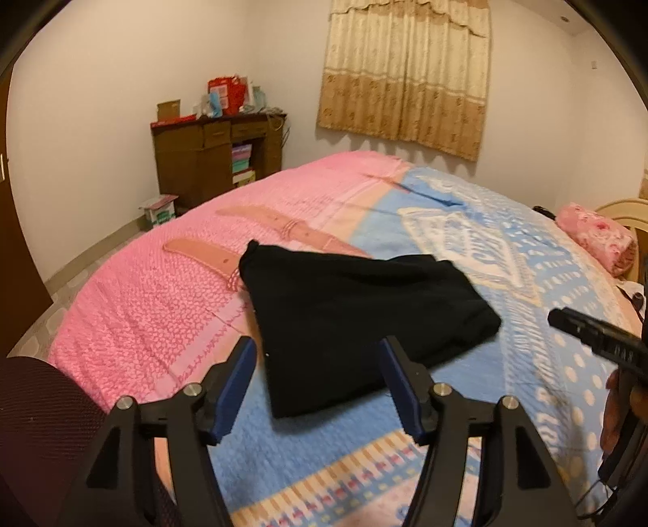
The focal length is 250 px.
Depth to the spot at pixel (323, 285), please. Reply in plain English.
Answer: Seen from the camera, the spot at pixel (323, 285) lies at a depth of 24.0 centimetres.
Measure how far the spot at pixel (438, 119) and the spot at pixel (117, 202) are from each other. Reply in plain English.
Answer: The spot at pixel (438, 119) and the spot at pixel (117, 202) are 264.9 centimetres apart.
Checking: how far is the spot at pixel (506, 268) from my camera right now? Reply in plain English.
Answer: The distance between the lens and the spot at pixel (506, 268) is 39.7 centimetres.
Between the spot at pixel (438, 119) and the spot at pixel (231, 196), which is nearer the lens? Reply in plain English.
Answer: For the spot at pixel (231, 196) versus the spot at pixel (438, 119), closer to the camera is the spot at pixel (231, 196).
